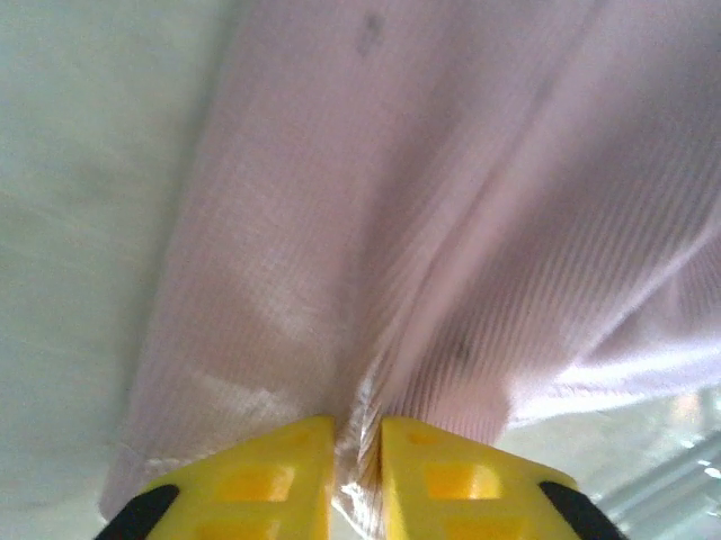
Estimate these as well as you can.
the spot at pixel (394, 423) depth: 3 inches
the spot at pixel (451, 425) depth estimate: 4 inches
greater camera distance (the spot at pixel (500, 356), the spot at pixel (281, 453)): the spot at pixel (500, 356)
